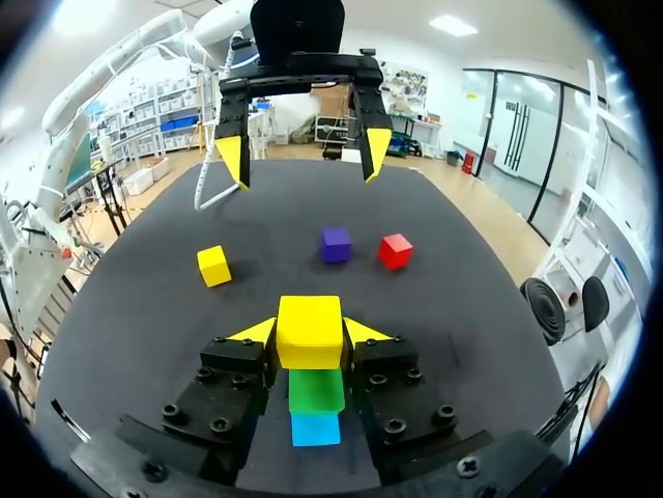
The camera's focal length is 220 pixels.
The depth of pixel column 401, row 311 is 0.212 m.
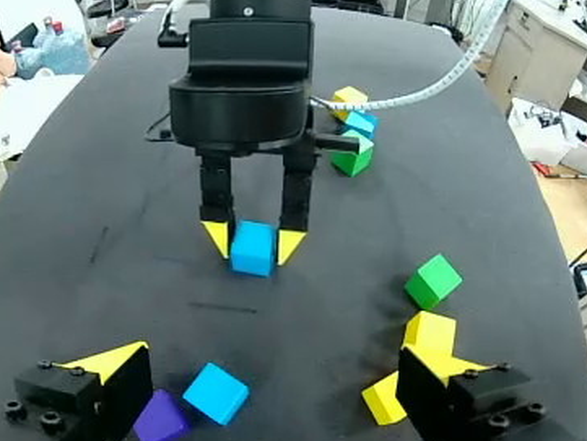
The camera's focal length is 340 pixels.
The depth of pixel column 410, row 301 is 0.269 m.
